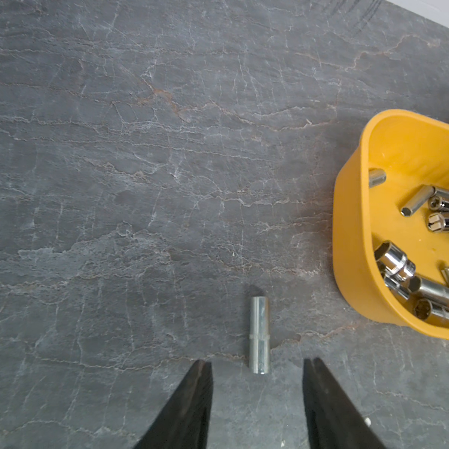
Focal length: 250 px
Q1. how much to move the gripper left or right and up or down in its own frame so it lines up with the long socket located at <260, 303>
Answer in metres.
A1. right 0.003 / down 0.042

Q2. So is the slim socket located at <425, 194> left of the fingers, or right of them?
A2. right

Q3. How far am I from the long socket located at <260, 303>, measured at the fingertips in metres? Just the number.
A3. 0.089

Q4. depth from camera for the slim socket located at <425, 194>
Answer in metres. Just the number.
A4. 0.257

